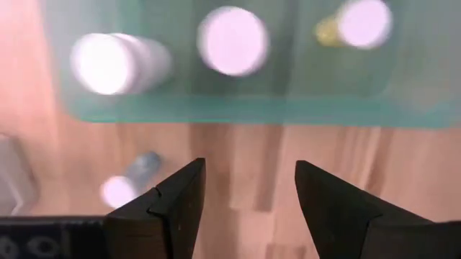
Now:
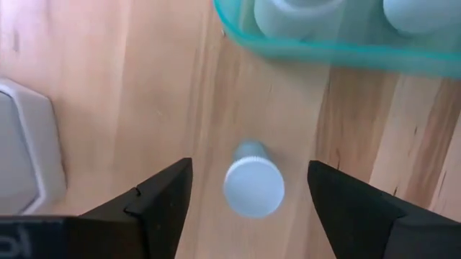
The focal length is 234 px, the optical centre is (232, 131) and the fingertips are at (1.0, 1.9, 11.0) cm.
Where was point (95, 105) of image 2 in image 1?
[42, 138]
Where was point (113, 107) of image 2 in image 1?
[54, 138]
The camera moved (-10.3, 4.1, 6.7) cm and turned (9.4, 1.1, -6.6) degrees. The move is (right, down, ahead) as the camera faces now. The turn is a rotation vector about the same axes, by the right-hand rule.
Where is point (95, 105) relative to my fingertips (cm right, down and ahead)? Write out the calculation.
Match in image 1: (42, 138)
Lens distortion: small
Corrected for the turn = (42, 138) rotated by (-9.4, -1.1, 6.6) degrees = (31, 154)
Shift in x = 31 - 95 = -64 px
Pixels from centre = 31 - 232 = -201 px
Depth = (focal length · move right - pixels from centre · move ahead) / shift = (234 · (-10.3) - (-201) · 6.7) / (-64) = (-2410.2 - (-1346.7)) / (-64) = -1063.5 / (-64) = 16.6 cm
Right of the camera = (x - centre x) · depth / focal length = (95 - 232) · 16.6 / 234 = -9.7 cm
Down from the camera = (y - centre y) · depth / focal length = (105 - 131) · 16.6 / 234 = -1.8 cm
From the fingertips = (right, down, depth) - fingertips = (-9.7, -1.8, 16.6) - (1.0, 1.9, 11.0) = (-10.7, -3.7, 5.6) cm
Would the fingertips close on that exact spot? no
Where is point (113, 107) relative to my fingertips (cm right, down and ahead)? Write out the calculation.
Match in image 1: (54, 138)
Lens distortion: small
Corrected for the turn = (54, 138) rotated by (-9.4, -1.1, 6.6) degrees = (43, 156)
Shift in x = 43 - 113 = -70 px
Pixels from centre = 43 - 232 = -189 px
Depth = (focal length · move right - pixels from centre · move ahead) / shift = (234 · (-10.3) - (-189) · 6.7) / (-70) = (-2410.2 - (-1266.3)) / (-70) = -1143.9 / (-70) = 16.3 cm
Right of the camera = (x - centre x) · depth / focal length = (113 - 232) · 16.3 / 234 = -8.3 cm
Down from the camera = (y - centre y) · depth / focal length = (107 - 131) · 16.3 / 234 = -1.7 cm
From the fingertips = (right, down, depth) - fingertips = (-8.3, -1.7, 16.3) - (1.0, 1.9, 11.0) = (-9.3, -3.6, 5.3) cm
Would the fingertips close on that exact spot? no
